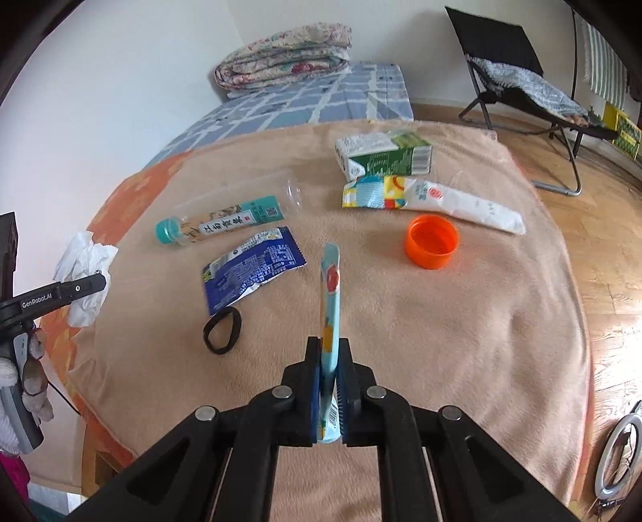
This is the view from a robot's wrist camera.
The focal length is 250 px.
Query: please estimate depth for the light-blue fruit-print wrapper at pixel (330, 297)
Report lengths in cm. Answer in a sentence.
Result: The camera sees the light-blue fruit-print wrapper at pixel (330, 297) at a depth of 9.2 cm.
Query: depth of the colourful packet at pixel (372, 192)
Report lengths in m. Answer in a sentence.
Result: The colourful packet at pixel (372, 192) is at a depth of 0.242 m.
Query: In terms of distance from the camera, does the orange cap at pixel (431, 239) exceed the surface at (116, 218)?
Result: no
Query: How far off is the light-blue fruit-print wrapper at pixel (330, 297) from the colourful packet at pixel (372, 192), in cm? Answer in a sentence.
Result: The actual distance between the colourful packet at pixel (372, 192) and the light-blue fruit-print wrapper at pixel (330, 297) is close to 18.5 cm.
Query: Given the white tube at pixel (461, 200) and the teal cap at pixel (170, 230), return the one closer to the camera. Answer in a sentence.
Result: Between the white tube at pixel (461, 200) and the teal cap at pixel (170, 230), the one closer to the camera is the white tube.
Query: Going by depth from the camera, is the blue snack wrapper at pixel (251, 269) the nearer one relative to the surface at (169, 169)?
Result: yes
